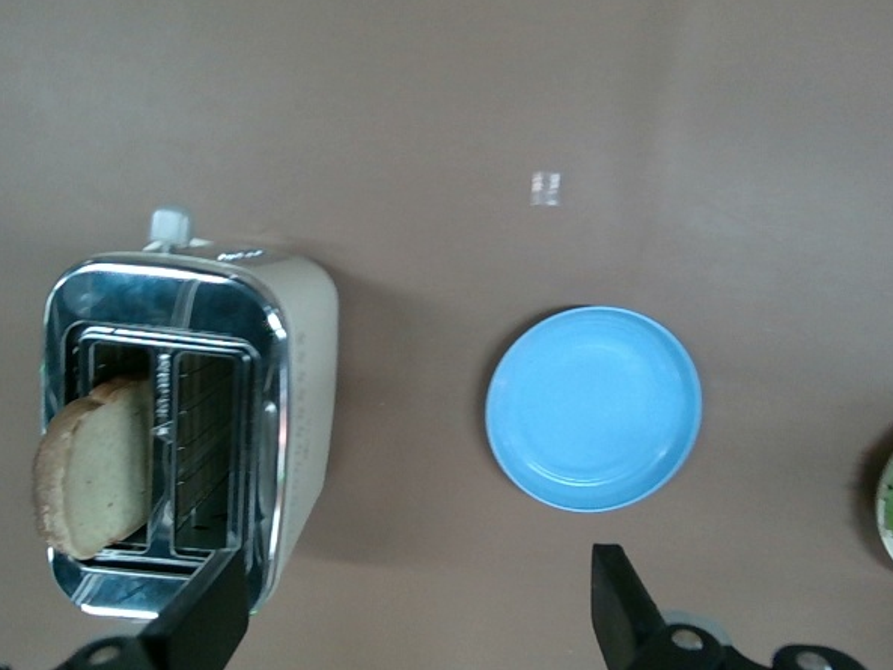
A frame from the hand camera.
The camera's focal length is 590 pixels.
| the blue plate located at (594, 408) sideways correction | right: 0.137m |
| fingertip centering move for the toaster located at (229, 325) | left: 0.129m and up: 0.054m |
| claw tip to the slice located at (91, 467) distance | 0.274m |
| remaining stroke from the fingertips to the toaster located at (229, 325) | 0.193m |
